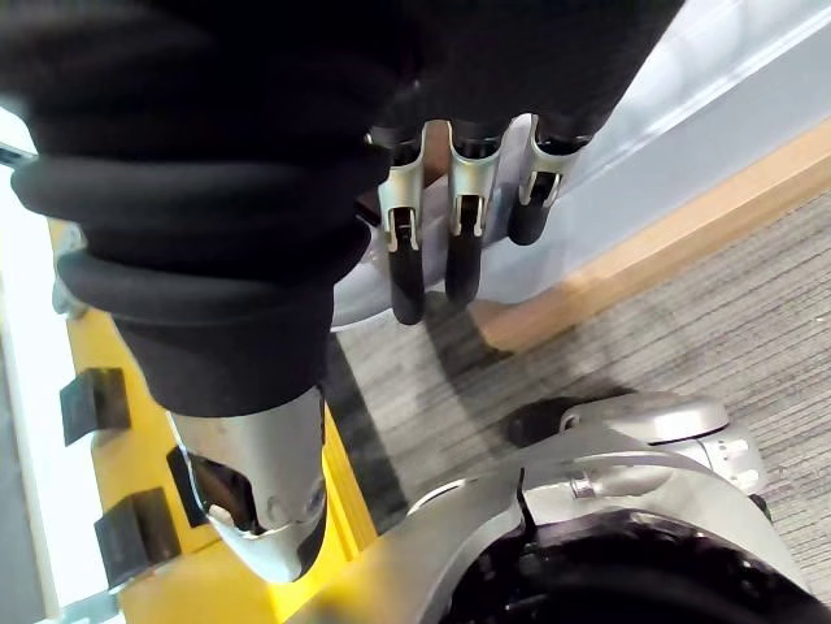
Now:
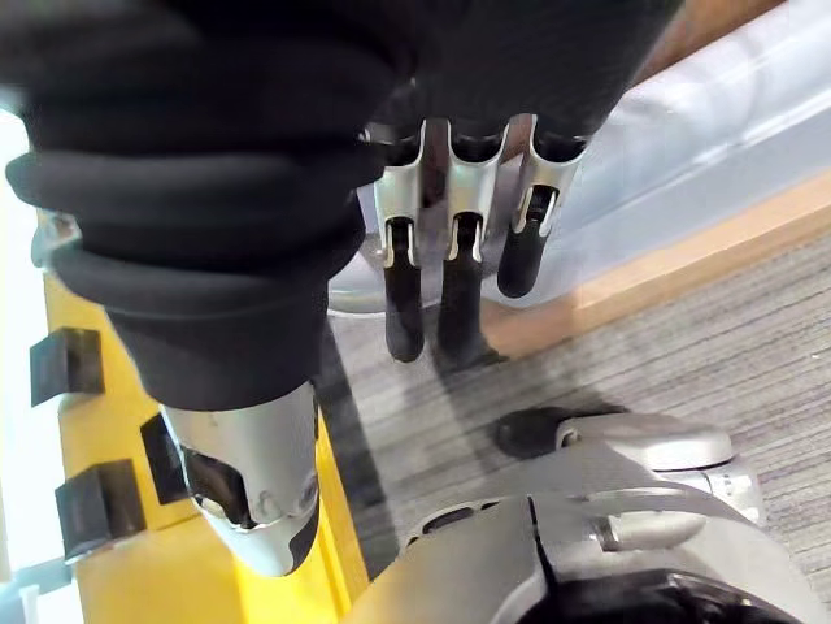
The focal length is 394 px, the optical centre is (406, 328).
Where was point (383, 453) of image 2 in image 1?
[401, 458]
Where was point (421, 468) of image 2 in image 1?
[440, 470]
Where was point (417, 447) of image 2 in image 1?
[434, 450]
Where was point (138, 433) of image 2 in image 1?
[165, 462]
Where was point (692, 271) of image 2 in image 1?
[679, 249]
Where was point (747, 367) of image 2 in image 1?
[752, 337]
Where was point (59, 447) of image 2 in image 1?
[94, 483]
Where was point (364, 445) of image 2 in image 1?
[382, 452]
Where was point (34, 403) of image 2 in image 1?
[67, 442]
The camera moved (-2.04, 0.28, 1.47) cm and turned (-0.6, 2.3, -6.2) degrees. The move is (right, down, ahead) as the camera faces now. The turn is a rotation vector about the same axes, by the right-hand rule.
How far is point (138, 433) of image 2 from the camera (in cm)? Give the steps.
In image 1: (165, 462)
Lens distortion: small
With the camera's turn undone = (165, 462) rotated by (0.6, -2.3, 6.2) degrees = (130, 433)
Disparity in x = 130 − 138 = -8 px, too small to triangulate
Depth by eye ≈ 54.4 cm
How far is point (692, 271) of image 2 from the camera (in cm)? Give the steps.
In image 1: (679, 249)
Lens distortion: small
With the camera's turn undone = (679, 249) rotated by (0.6, -2.3, 6.2) degrees = (664, 275)
Disparity in x = 664 − 692 = -28 px
Pixels from centre = 664 − 406 = 258 px
Depth = (focal length × move right − pixels from centre × move ahead) ÷ disparity = (394 × (-2.04) − 258 × 1.47) ÷ (-28) = (-803.76 − 379.26) ÷ (-28) = -1183.02 ÷ (-28) = 42.3 cm
